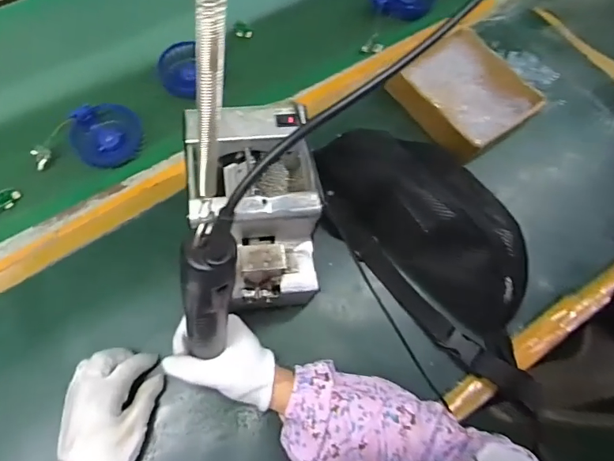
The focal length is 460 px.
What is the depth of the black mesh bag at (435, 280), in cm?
53.3
